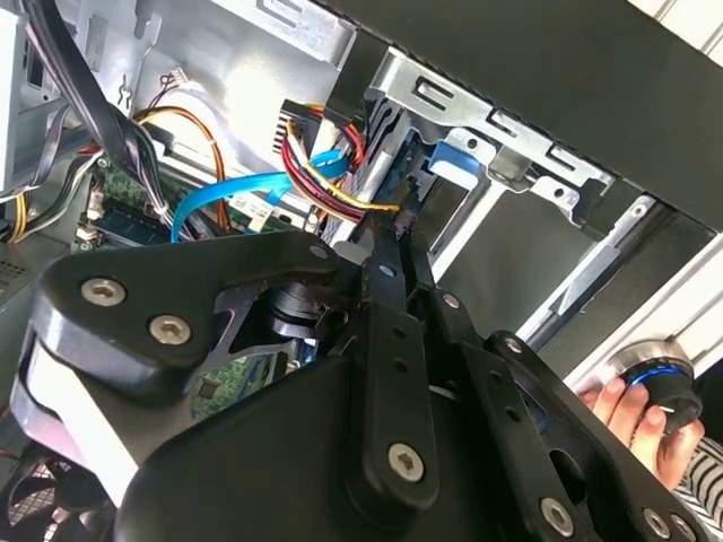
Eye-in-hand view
1. Can you estimate how far the surface at column 275, row 394 is from the surface at column 51, row 288? Round it.
Best guess: 4 cm.
2. how far away is the black power connector at pixel column 402, row 210 from the camera in this shot
Round it.
That's 16 cm.
3. If I'm looking through this camera, how far away is the surface at column 270, row 128? Round it.
The surface at column 270, row 128 sits about 30 cm away.
4. What is the direct line distance between the surface at column 92, row 247 and the black power connector at pixel column 402, row 210? Round it.
approx 28 cm
5. How much more depth does the surface at column 627, row 405 have than the surface at column 418, row 374? Round it.
I'd say 29 cm.
6. camera to the surface at column 51, row 288 distance pls
Round it.
About 7 cm.
7. Camera-to-surface at column 502, row 207 range? Round it.
I'd estimate 28 cm.
